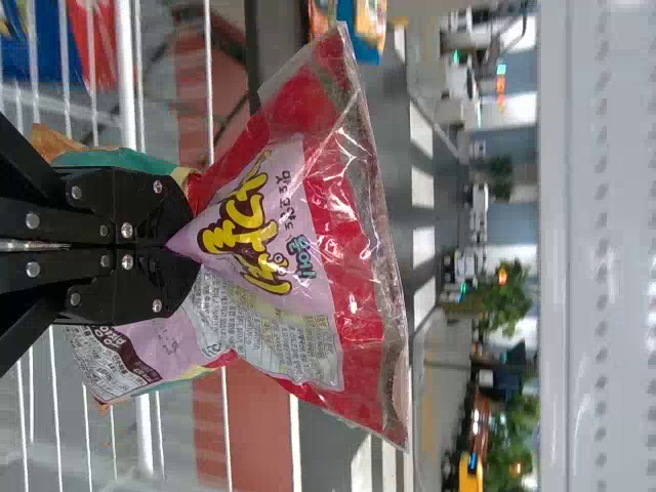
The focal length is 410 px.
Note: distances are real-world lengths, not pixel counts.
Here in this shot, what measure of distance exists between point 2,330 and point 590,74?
11.29 inches

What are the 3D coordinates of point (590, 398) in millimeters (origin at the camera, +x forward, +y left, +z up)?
(242, -157, -94)

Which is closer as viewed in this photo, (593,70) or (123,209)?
(123,209)

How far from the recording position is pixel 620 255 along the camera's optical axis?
0.749 ft

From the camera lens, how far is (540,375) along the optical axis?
249 millimetres

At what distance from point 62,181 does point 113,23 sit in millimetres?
337

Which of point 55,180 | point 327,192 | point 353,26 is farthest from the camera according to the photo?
point 353,26

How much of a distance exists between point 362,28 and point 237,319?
1.29m

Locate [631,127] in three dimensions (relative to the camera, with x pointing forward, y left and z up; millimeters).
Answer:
(221, -165, 64)

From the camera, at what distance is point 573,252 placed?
0.24 meters

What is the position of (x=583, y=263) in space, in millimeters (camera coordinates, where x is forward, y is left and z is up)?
(236, -148, -12)

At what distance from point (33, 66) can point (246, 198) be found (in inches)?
12.48

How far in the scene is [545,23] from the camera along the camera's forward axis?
234 mm

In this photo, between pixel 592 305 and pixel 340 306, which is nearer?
pixel 340 306

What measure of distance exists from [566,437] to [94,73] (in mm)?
470

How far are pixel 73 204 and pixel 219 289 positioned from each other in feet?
0.23

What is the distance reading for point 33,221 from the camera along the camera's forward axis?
3.99 inches

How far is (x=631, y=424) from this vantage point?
0.24m

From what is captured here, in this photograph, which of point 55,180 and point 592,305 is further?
point 592,305

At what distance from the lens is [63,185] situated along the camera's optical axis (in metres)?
0.11

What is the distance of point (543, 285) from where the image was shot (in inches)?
9.70

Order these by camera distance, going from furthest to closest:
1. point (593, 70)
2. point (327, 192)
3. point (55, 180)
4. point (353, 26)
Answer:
point (353, 26)
point (593, 70)
point (327, 192)
point (55, 180)

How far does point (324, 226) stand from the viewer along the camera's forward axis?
15.0 cm
